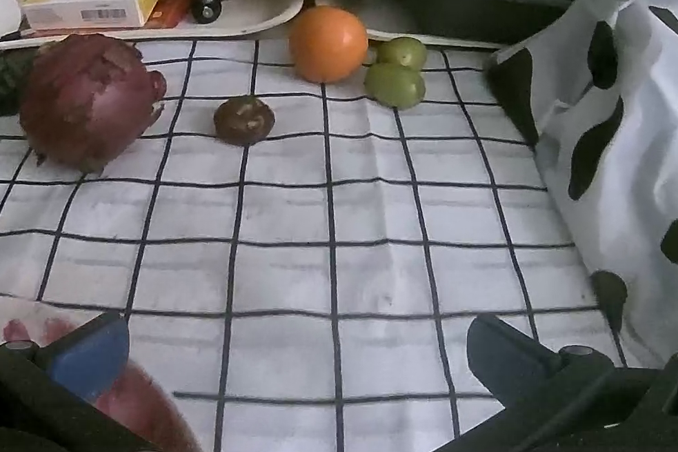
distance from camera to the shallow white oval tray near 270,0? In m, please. approximately 0.411 metres
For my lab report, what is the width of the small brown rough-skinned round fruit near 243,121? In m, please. approximately 0.035 metres
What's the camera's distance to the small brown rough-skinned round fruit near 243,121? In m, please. approximately 0.290 metres
